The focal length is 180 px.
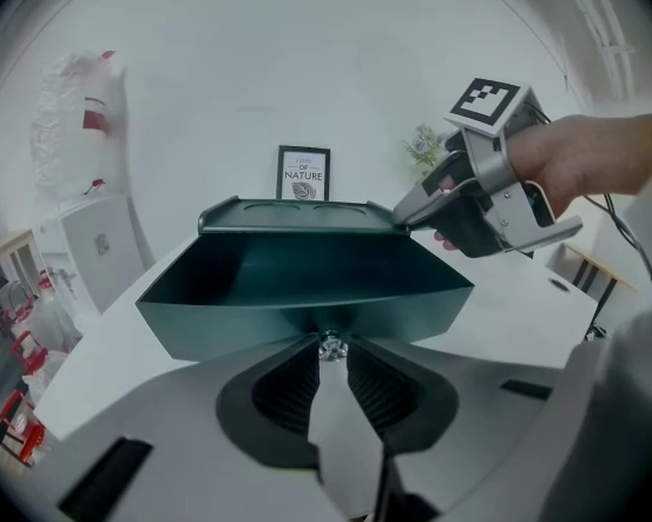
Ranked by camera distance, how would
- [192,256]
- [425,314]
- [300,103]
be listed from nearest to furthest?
1. [425,314]
2. [192,256]
3. [300,103]

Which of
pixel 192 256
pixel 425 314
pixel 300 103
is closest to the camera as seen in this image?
pixel 425 314

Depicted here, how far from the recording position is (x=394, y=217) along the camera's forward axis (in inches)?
7.91

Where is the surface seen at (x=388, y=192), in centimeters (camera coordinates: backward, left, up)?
(-56.2, -21.5, 23.3)

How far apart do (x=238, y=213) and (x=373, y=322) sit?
19.3 cm

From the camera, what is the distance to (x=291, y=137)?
439 millimetres

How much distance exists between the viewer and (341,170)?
50.7 cm

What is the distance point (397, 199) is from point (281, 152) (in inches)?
16.39

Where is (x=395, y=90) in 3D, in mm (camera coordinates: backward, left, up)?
(-393, -220, 534)

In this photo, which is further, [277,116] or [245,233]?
[277,116]

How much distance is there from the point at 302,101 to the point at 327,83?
9.5 cm

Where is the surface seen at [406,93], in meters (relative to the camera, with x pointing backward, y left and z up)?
(-0.399, -0.258, 0.533)

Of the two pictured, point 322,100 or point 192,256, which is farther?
point 322,100

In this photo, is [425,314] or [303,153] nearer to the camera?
[425,314]

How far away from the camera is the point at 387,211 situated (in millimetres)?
243

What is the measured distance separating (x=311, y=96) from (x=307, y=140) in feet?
0.448

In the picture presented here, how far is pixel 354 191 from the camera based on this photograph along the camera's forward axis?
1.786 feet

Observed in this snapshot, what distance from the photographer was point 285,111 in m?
0.401

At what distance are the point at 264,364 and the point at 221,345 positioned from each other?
6.8 cm

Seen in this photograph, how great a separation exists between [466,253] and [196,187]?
2.188 feet

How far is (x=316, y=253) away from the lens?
0.202 meters

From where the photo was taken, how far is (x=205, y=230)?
15.8cm

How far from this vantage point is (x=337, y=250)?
0.203 meters
